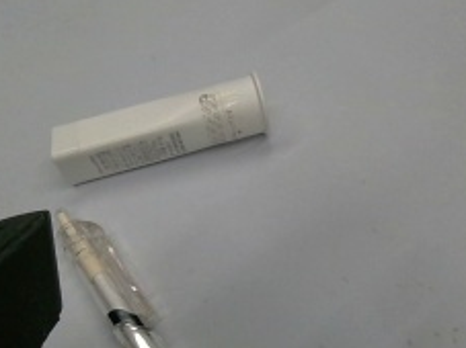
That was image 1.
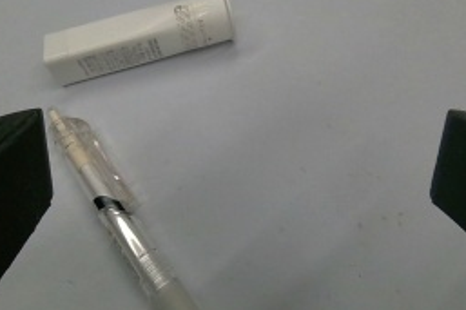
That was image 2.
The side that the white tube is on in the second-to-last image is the left.
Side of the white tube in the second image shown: left.
